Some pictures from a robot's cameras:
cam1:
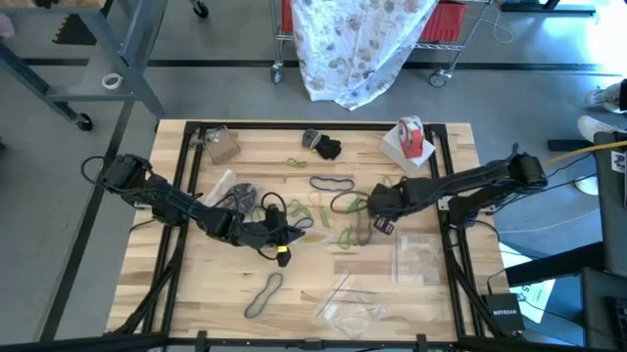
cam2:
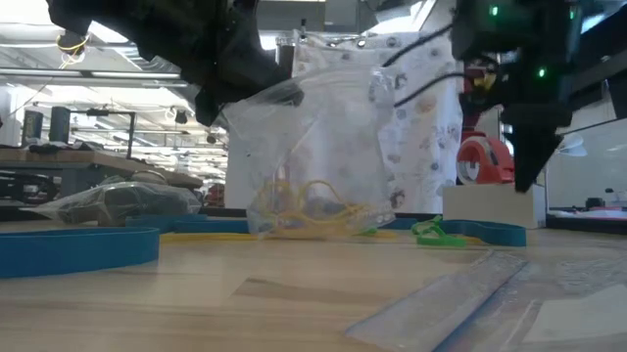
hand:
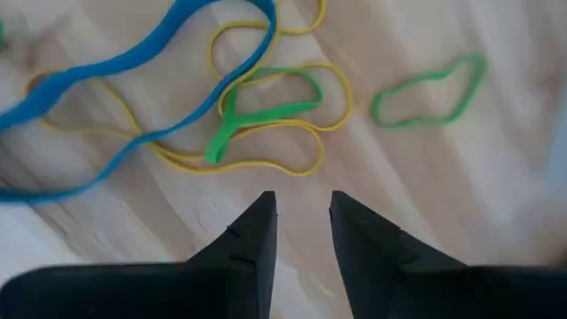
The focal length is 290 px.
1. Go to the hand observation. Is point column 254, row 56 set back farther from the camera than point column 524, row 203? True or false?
False.
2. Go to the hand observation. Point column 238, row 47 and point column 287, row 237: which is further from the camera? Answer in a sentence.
Checking point column 238, row 47 against point column 287, row 237, the farther from the camera turns out to be point column 287, row 237.
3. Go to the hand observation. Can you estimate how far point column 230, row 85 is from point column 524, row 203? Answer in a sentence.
The direct distance between point column 524, row 203 and point column 230, row 85 works out to 21.5 centimetres.
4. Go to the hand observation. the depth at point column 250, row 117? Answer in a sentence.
The distance from the camera to point column 250, row 117 is 15.3 centimetres.
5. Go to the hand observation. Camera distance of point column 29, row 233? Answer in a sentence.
From where the picture was taken, point column 29, row 233 is about 14.3 centimetres away.
